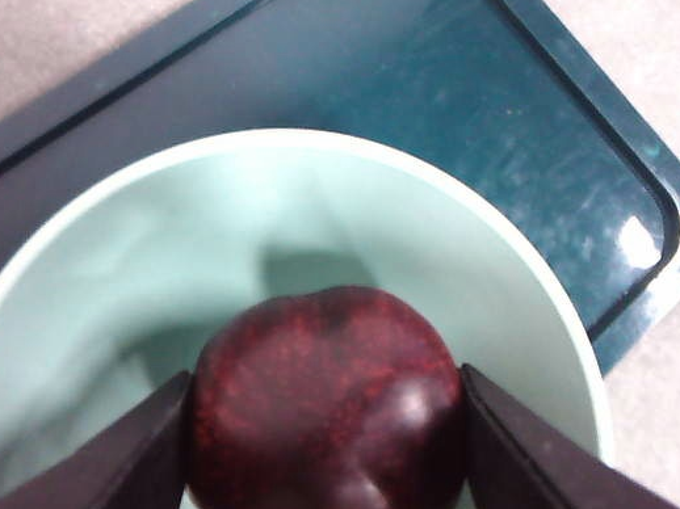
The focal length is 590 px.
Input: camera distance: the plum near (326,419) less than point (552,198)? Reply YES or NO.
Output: YES
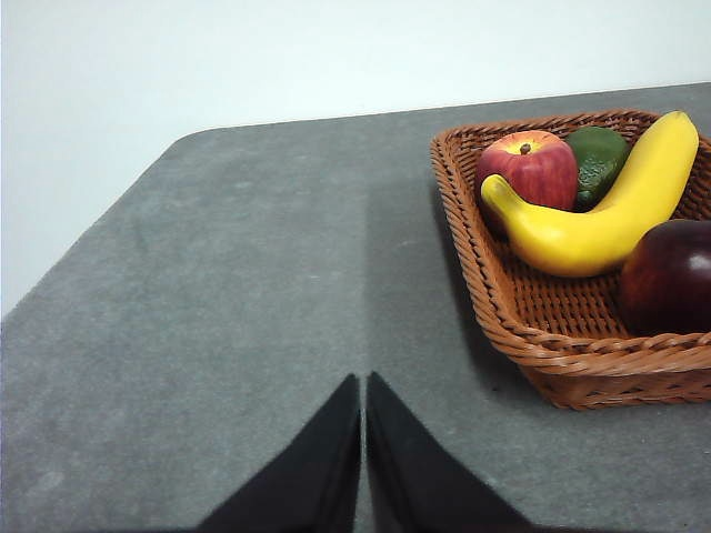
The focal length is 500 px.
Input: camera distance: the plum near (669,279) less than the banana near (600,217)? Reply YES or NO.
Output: YES
